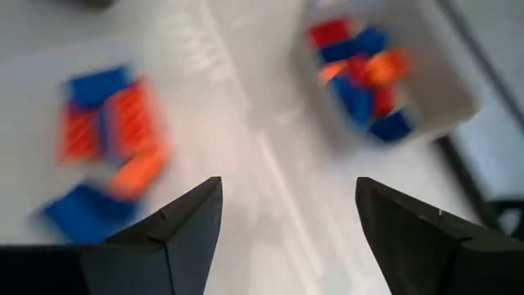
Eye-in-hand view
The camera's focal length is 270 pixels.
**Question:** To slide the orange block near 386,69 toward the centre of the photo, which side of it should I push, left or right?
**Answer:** right

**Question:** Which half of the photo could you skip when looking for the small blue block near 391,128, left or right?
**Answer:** left

